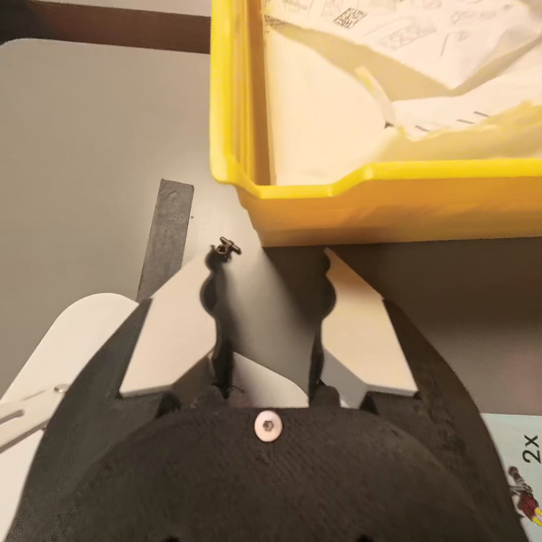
How distant is the spot at column 197, row 25 from the spot at column 61, row 102? Measure in cm. Digits only. 12.4
Is the spot at column 434, row 245 nearer the camera than the spot at column 7, row 5 is? yes
depth of the spot at column 197, row 25
Measure in cm. Digits only. 18.7
What distance is there between the spot at column 444, row 354 and the spot at column 7, row 5? Measure in cm. Digits only. 43.4
